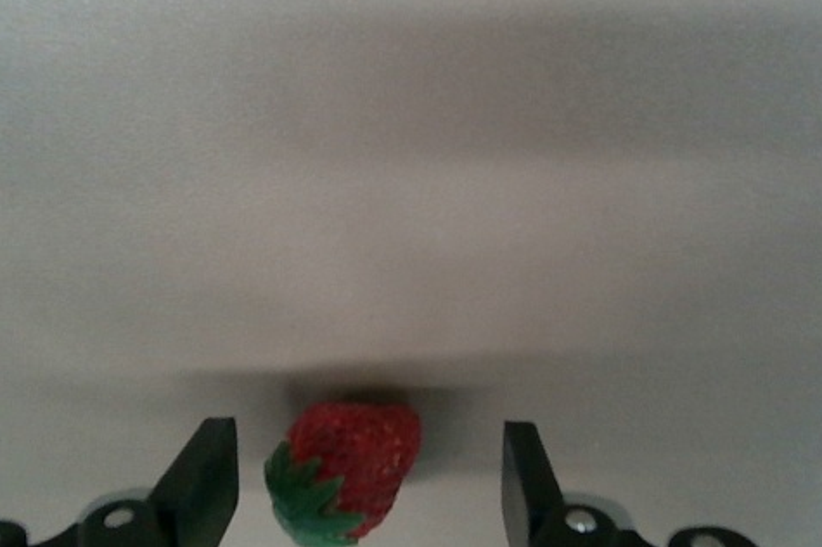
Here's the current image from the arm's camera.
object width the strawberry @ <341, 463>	3.0 cm
